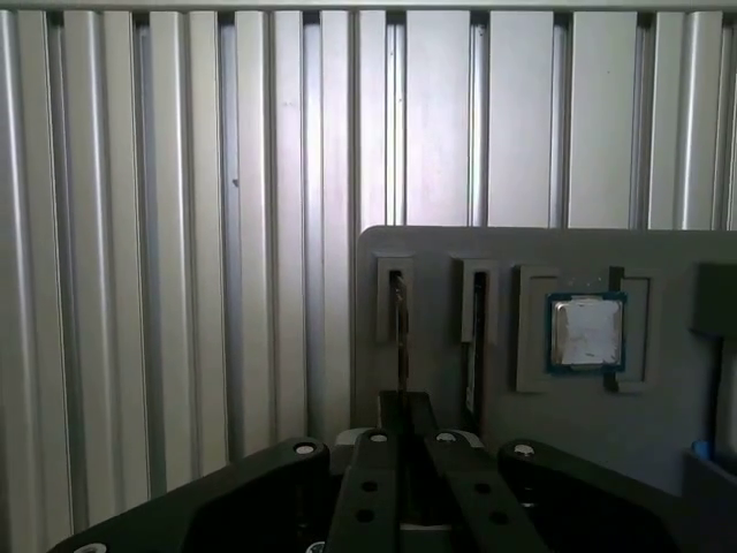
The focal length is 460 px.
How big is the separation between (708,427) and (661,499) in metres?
0.173

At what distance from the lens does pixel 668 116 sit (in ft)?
0.703

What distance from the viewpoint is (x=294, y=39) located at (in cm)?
21.1

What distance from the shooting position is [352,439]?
0.404ft

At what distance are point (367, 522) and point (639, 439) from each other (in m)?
0.192

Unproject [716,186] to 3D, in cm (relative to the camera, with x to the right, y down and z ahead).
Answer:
(16.8, -4.6, 21.7)

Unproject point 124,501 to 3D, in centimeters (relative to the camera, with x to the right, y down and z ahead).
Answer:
(-12.3, 11.1, 22.7)

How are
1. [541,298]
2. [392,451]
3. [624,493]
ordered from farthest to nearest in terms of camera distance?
[541,298], [392,451], [624,493]

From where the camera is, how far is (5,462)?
0.742 feet

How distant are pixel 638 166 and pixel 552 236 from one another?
0.057m

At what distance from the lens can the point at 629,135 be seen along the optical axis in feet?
0.704

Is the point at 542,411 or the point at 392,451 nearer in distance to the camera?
the point at 392,451

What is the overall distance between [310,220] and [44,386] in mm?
156

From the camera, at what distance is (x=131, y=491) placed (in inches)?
8.94

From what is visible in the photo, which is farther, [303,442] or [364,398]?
[364,398]

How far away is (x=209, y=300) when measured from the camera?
220 millimetres

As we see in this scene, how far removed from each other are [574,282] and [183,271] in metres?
0.184

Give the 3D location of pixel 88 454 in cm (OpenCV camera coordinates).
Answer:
(-14.1, 8.7, 22.6)

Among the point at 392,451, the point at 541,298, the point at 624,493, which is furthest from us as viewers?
the point at 541,298

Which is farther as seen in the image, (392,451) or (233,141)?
(233,141)

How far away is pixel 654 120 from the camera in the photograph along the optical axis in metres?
0.215

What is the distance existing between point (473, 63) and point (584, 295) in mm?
118

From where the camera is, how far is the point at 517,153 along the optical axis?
215mm
